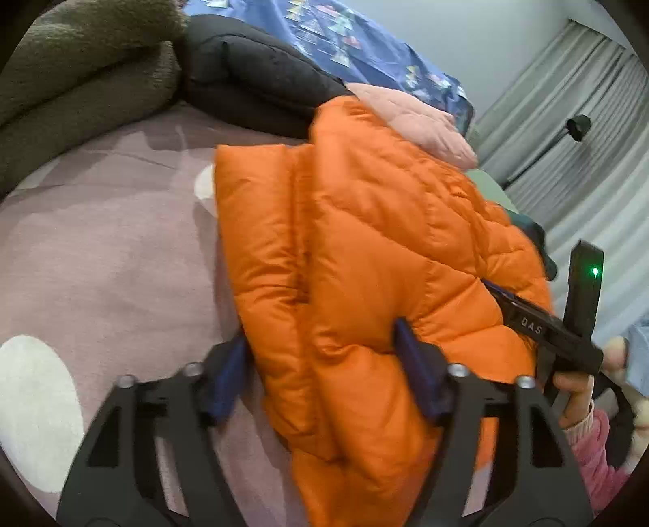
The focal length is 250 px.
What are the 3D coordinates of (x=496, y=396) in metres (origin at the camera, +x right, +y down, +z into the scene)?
(0.062, 0.049, 0.061)

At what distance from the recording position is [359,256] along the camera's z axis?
10.6 centimetres

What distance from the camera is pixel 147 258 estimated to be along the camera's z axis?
108mm

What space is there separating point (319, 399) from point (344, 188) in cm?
9.5

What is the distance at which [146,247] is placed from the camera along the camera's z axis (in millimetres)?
111

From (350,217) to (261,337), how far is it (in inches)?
2.61

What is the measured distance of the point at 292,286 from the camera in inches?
4.16

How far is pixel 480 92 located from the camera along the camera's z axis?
1.067 m

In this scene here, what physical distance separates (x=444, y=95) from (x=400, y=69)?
0.271 metres

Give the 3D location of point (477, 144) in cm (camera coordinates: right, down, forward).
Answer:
(101.9, -75.5, 126.5)

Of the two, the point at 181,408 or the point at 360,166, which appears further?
the point at 360,166

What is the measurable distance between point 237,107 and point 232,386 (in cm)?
22.3

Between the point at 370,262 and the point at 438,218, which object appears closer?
the point at 370,262

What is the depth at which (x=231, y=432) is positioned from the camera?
8.9 centimetres

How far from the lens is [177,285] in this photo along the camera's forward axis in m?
0.111

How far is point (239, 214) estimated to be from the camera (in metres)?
0.113
